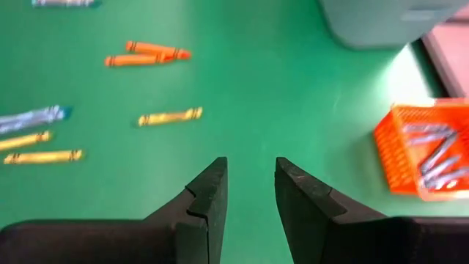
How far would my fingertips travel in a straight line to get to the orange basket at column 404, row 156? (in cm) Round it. Estimated at 25 cm.
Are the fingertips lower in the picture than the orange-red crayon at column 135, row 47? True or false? True.
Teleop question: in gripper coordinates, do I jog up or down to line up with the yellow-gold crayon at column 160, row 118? In the end effector's frame, the vertical direction toward the yellow-gold crayon at column 160, row 118 is down.
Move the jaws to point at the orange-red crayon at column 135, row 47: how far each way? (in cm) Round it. Adjust 15 cm to the left and 5 cm up.
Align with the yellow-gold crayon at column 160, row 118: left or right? It's left for the yellow-gold crayon at column 160, row 118.
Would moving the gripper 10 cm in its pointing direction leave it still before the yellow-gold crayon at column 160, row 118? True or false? true
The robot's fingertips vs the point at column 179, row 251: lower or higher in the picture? The robot's fingertips are higher in the picture.
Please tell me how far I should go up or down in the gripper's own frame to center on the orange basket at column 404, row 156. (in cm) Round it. The gripper's vertical error to the orange basket at column 404, row 156, expressed in its own frame, is 7 cm down.
